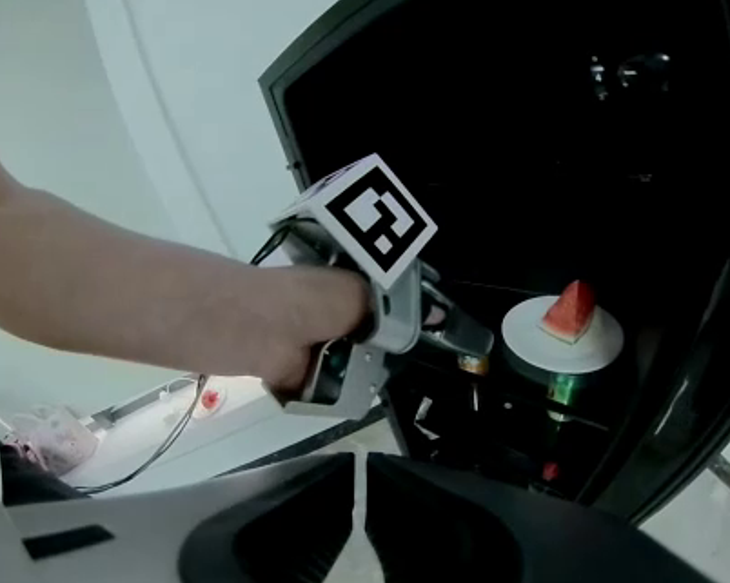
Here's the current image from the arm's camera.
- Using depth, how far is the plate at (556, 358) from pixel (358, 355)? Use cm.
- 24.8 centimetres.
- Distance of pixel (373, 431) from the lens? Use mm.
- 895 millimetres.
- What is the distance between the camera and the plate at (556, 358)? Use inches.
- 10.5 inches.
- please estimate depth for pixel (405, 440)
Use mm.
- 488 millimetres.
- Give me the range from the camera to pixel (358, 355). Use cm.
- 16.4 centimetres.
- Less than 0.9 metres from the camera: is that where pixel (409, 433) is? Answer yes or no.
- Yes.
